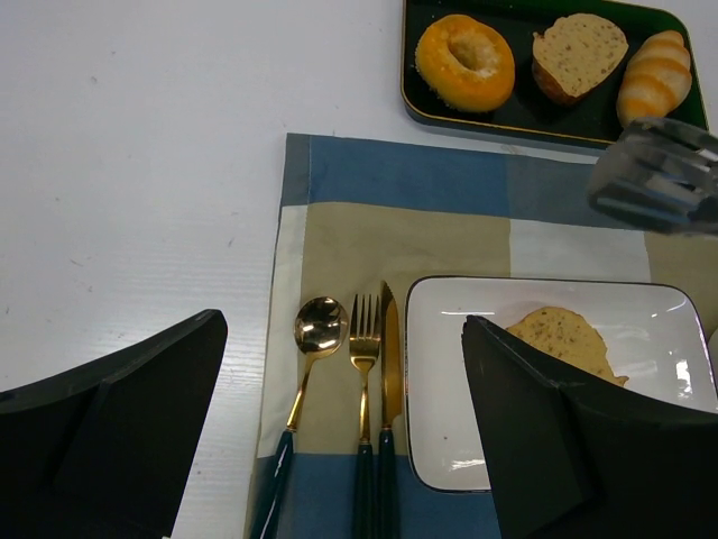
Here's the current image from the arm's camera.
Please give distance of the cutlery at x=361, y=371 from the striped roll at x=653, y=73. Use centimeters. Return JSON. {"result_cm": 40.6}
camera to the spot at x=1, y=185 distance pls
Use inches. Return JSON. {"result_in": 13.7}
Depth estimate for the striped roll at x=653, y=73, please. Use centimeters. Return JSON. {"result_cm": 42.9}
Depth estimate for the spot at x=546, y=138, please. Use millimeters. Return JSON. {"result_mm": 421}
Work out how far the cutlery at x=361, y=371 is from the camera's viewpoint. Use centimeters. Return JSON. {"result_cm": 33.9}
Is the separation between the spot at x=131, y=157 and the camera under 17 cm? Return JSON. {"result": false}
